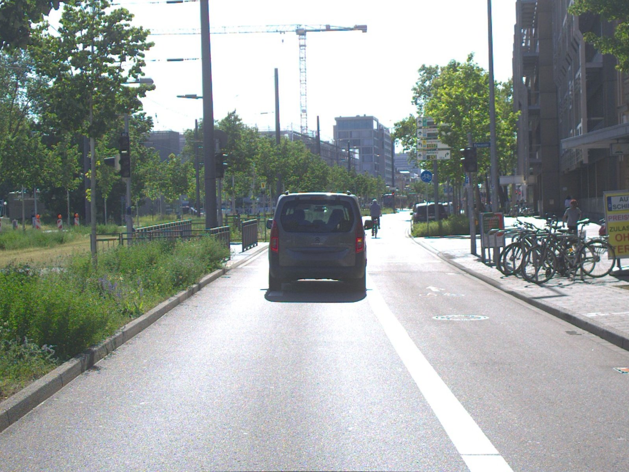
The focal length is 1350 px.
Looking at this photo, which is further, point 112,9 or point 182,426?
point 112,9

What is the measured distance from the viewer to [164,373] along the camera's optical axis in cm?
1227

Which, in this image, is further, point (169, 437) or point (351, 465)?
point (169, 437)

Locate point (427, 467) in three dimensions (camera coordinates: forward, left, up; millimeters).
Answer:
(8108, -680, -1380)

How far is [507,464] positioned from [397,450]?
2.61 feet

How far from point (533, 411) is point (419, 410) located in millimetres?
877

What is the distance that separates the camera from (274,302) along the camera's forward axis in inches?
851

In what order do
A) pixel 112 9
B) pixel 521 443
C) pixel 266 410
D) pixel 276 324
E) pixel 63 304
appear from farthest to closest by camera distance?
1. pixel 112 9
2. pixel 276 324
3. pixel 63 304
4. pixel 266 410
5. pixel 521 443

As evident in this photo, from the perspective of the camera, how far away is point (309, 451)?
28.1 ft

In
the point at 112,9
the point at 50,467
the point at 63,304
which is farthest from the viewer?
the point at 112,9

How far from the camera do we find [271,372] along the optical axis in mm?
12543

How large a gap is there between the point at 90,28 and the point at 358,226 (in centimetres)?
577

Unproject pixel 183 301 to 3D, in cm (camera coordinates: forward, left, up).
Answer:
(2015, 196, -98)

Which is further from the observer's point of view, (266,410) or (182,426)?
(266,410)

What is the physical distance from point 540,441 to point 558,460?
0.73m

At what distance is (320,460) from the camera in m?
8.28

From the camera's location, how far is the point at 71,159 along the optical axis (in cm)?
7708

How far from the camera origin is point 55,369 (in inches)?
455

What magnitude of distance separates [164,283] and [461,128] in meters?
45.0

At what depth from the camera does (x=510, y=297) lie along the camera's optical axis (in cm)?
2256

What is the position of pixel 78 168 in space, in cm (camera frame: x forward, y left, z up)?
(7584, 1328, 379)

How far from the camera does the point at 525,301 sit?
71.1ft

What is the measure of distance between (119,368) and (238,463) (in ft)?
15.5
